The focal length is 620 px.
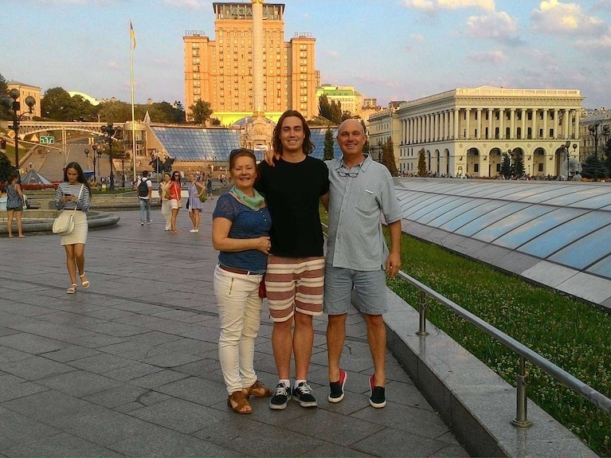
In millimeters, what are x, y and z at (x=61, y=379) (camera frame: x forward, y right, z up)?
(4711, -1853, -1145)

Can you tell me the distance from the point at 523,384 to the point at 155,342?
143 inches

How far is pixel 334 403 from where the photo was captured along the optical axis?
4.20 m

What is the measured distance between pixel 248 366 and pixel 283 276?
2.39 ft

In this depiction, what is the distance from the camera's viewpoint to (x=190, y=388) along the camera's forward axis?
452 centimetres

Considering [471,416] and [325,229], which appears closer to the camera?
[471,416]

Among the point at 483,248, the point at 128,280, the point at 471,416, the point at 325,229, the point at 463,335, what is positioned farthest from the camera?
the point at 325,229

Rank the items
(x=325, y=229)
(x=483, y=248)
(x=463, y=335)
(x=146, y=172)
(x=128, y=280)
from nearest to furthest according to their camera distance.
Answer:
(x=463, y=335) → (x=128, y=280) → (x=483, y=248) → (x=325, y=229) → (x=146, y=172)

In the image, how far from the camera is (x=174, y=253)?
12.8 metres

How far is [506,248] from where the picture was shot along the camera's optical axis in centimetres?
1047

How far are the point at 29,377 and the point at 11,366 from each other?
39 cm

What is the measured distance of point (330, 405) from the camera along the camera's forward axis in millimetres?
4172

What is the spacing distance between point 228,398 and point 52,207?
23752 mm

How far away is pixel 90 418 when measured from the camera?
3.94 m

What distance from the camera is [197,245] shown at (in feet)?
47.4

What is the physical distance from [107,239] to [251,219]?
12984mm

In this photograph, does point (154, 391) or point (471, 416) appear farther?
point (154, 391)

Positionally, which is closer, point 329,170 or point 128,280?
point 329,170

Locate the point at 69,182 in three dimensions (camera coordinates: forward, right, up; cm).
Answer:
(809, -308, 61)

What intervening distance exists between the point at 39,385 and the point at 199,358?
1276 millimetres

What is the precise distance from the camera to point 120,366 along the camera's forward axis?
5034mm

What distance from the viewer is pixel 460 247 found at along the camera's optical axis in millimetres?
12096

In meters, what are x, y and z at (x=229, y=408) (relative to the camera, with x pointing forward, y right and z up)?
(4.12, -0.50, -1.19)
